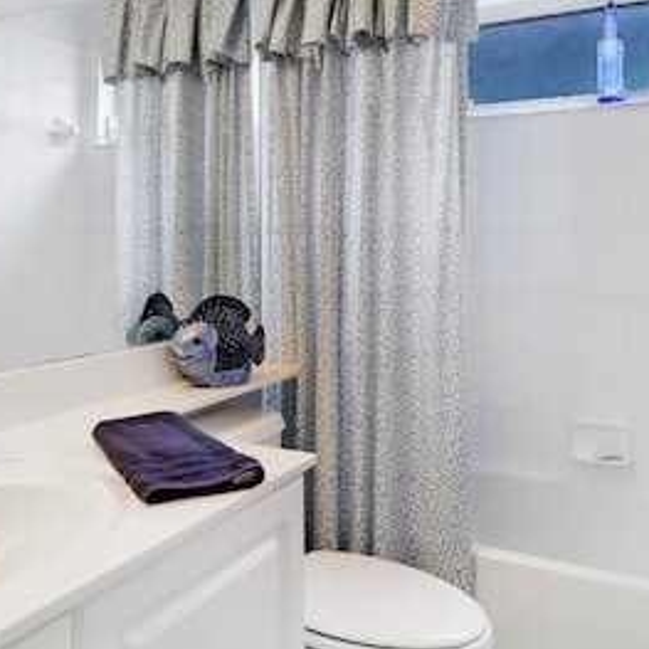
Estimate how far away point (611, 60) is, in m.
2.23
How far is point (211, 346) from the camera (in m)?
1.69
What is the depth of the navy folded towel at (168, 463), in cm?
104.2
